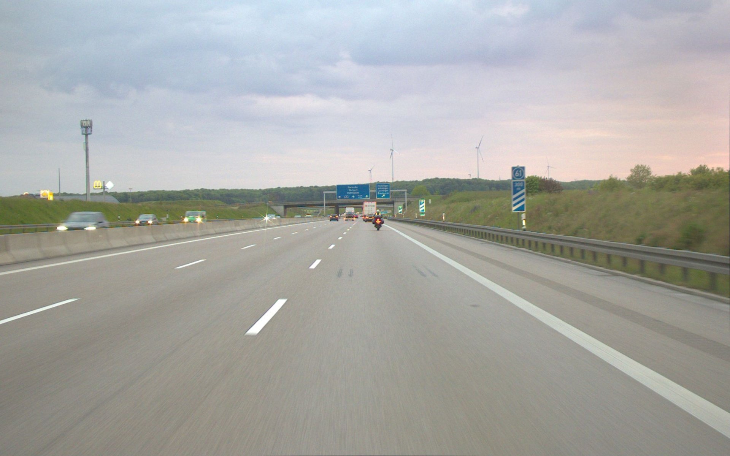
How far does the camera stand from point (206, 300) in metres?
21.1

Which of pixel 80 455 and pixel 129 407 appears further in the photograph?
pixel 129 407

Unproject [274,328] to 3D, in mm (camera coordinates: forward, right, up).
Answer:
(16295, -1105, -1302)

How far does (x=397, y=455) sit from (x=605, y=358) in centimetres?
561

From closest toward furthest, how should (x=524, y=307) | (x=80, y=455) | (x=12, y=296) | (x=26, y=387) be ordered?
(x=80, y=455), (x=26, y=387), (x=524, y=307), (x=12, y=296)

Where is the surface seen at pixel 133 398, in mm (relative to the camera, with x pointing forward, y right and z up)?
(10357, -1819, -1384)

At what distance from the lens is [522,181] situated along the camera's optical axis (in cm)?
6172

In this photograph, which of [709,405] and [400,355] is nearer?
[709,405]

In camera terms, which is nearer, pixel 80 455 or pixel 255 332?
pixel 80 455

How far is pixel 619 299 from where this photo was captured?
70.3 feet

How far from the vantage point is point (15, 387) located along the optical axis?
35.7 feet

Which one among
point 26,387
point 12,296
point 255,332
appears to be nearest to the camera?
point 26,387

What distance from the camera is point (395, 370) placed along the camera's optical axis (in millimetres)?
12020

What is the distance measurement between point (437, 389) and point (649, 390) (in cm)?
176

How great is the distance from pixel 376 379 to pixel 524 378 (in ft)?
4.28

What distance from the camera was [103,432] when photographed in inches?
345

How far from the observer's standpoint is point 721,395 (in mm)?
10428

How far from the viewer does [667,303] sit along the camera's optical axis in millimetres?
20261

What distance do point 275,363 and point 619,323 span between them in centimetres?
617

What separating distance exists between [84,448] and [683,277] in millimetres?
19980

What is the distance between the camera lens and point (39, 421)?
9.19 metres

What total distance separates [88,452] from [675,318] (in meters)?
11.3

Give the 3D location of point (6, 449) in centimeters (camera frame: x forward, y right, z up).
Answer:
(819, -224, -141)
